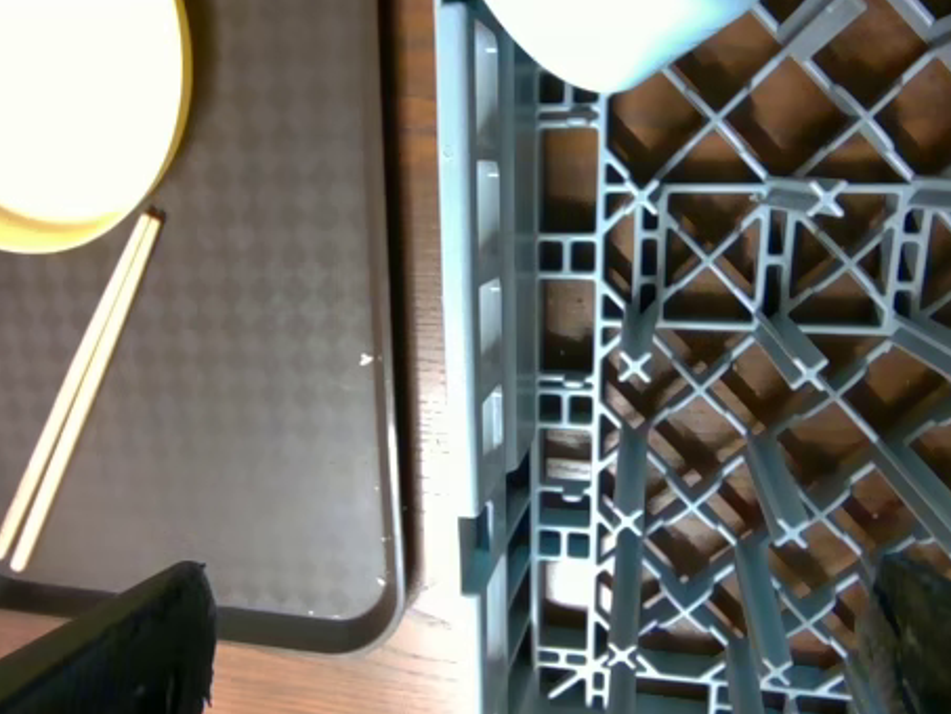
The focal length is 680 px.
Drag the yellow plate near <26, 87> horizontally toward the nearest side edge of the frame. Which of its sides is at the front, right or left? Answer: left
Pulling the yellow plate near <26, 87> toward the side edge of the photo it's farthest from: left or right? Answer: right
